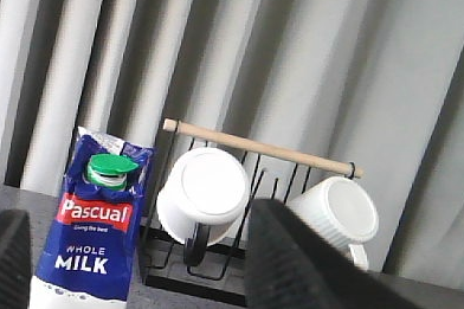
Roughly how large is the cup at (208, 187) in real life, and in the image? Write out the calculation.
Real size: about 11.7 cm
Edges: (170, 236), (233, 157)
Size in pixels = sqrt((233 - 170)^2 + (236 - 157)^2) = 101 px
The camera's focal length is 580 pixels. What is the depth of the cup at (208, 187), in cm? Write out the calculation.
Depth = focal length * real size / size in pixels = 580 * 11.7 / 101 = 67.2 cm
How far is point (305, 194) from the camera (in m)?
0.67
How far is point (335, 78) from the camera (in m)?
0.84
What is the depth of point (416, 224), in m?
0.90
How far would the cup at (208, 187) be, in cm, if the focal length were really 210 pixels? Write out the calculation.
Depth = focal length * real size / size in pixels = 210 * 11.7 / 101 = 24.3 cm
